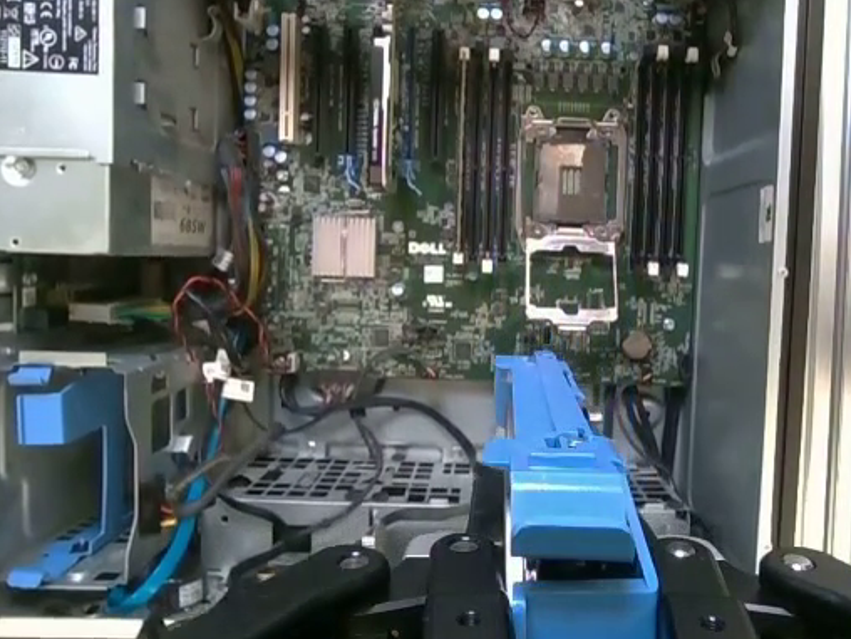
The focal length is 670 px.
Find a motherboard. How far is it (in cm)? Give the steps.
Pixel: (479, 136)
Edges: (261, 161), (697, 172)
Apparent span = sqrt((697 - 261)^2 + (172 - 161)^2) = 436 px
Physical span ≈ 30.5 cm
Depth = focal length * physical span / apparent span = 670 * 30.5 / 436 = 46.9 cm
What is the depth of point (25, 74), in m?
0.315
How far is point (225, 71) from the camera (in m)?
0.445
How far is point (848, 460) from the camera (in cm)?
51.6
